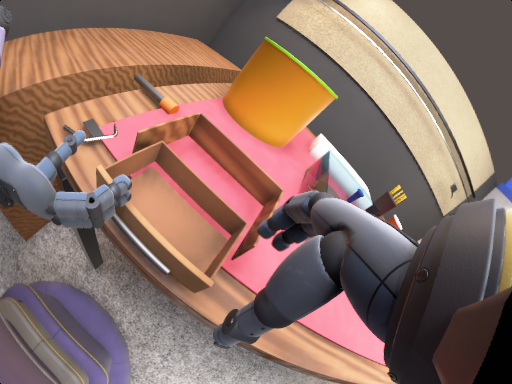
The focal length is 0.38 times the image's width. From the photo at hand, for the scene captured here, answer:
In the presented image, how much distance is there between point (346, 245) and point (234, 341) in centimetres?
8.5

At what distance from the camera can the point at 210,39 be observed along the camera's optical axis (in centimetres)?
150.8

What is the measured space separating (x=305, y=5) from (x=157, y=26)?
4.066 ft

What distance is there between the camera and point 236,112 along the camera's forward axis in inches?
22.26

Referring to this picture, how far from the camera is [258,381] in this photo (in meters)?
0.720

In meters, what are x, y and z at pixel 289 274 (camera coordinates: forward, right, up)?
(0.070, 0.013, -0.033)

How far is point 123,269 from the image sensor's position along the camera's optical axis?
728 mm

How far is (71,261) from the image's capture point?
1.834ft

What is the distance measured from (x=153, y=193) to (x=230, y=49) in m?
1.908

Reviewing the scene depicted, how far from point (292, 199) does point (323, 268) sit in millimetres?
88

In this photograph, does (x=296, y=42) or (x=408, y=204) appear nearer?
(x=296, y=42)

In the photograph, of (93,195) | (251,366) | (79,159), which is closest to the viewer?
(93,195)

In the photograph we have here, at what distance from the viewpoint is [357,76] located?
4.150ft

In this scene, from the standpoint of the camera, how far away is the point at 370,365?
1.036ft

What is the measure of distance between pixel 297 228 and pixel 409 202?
85.09 inches

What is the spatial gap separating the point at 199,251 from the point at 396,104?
72.08 inches

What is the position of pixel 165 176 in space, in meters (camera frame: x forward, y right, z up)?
(0.306, -0.156, 0.027)

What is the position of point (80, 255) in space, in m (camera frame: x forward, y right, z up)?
(0.608, -0.835, -0.302)

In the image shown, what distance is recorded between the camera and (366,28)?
3.287 feet

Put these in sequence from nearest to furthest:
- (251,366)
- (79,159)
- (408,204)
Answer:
(79,159)
(251,366)
(408,204)

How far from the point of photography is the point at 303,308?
0.066 meters

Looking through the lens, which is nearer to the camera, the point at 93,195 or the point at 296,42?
the point at 93,195

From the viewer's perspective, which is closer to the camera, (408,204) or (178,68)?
(178,68)
